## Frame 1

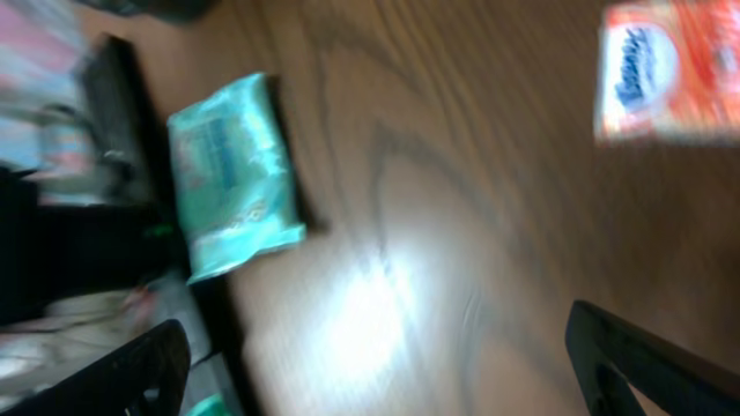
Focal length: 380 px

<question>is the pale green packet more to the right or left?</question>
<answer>Left.</answer>
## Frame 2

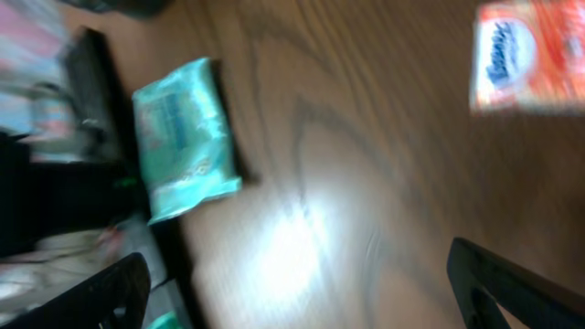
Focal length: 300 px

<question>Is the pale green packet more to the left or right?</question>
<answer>Left.</answer>
